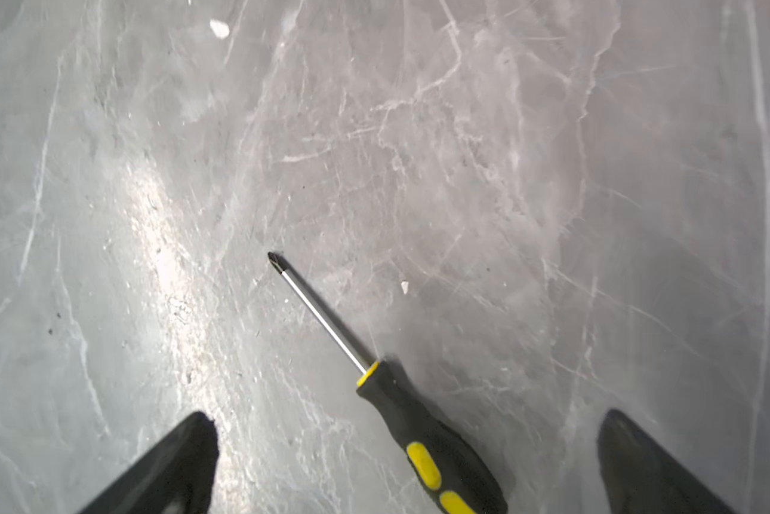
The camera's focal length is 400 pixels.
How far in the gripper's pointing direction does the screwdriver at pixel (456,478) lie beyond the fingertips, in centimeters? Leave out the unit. 4.2
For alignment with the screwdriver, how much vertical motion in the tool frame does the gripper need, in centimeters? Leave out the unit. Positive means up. -8.9
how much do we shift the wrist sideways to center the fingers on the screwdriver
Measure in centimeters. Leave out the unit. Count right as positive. 2.9
